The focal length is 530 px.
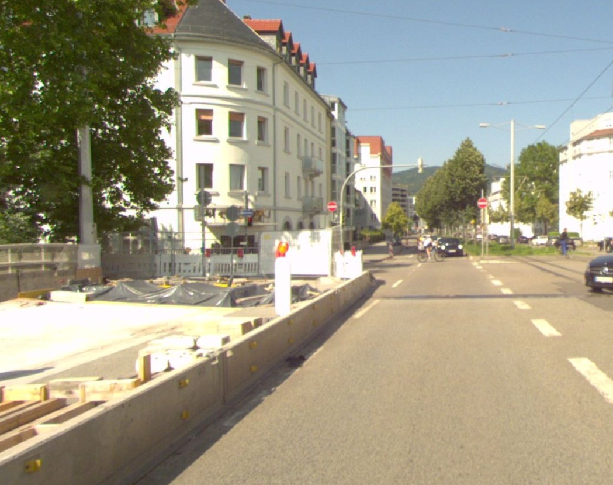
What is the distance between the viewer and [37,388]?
793 cm

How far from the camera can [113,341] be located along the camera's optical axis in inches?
433

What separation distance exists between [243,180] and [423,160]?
1456cm

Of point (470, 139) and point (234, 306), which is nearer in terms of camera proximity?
point (234, 306)

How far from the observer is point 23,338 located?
11591 millimetres

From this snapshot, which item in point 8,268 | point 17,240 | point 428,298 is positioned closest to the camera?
point 428,298

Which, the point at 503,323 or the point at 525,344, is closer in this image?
the point at 525,344

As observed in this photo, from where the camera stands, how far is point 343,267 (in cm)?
2025

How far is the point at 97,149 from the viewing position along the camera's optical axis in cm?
2302

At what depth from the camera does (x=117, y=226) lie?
22.5m

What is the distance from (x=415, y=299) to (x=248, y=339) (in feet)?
23.9

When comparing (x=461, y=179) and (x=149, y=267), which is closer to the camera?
(x=149, y=267)

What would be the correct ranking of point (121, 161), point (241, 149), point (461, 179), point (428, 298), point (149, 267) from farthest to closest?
point (461, 179) > point (241, 149) > point (149, 267) > point (121, 161) > point (428, 298)

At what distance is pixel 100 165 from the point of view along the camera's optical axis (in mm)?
25065

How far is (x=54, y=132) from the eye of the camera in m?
21.1

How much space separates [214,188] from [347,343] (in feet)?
110

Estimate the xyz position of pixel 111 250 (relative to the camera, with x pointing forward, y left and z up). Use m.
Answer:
(24.05, 6.97, -0.31)

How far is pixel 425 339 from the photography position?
8501mm

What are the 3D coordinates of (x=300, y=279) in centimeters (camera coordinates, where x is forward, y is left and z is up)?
(2333, -4, -155)

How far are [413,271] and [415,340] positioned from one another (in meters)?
16.3

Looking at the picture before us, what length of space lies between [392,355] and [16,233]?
15.2m

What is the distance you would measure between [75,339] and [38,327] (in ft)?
5.62

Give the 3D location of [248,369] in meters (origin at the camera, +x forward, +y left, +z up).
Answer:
(6.03, 0.52, -1.33)
